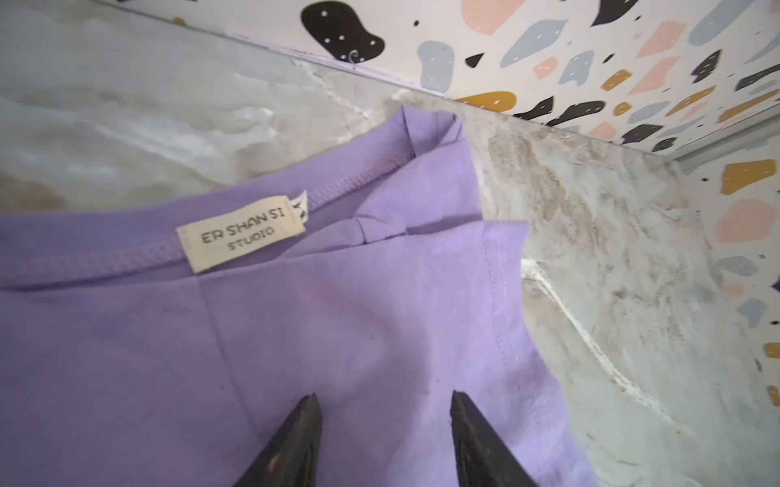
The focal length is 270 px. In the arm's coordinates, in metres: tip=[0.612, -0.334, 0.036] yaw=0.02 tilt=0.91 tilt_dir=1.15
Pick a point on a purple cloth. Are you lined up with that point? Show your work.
Purple cloth: pixel (158, 366)
Spot straight below the gripper: (363, 405)
Gap right in the picture ≈ -0.067 m
Gap up in the picture ≈ 0.015 m
Picture right, in the arm's axes = (cos(yaw), sin(yaw)) = (cos(0.02), sin(0.02)) = (1.000, 0.020)
Picture up, in the arm's axes = (-sin(yaw), cos(yaw)) = (-0.020, 1.000)
Move = gap right * picture right + gap up * picture up = -0.067 * (1.000, 0.020) + 0.015 * (-0.020, 1.000) = (-0.067, 0.014) m
New position = tip + move = (0.612, -0.334) + (-0.067, 0.014) = (0.545, -0.320) m
Length of the move = sqrt((-0.067)^2 + 0.014^2) = 0.068 m
Lined up (within 0.02 m)? 0.068 >= 0.02, so no
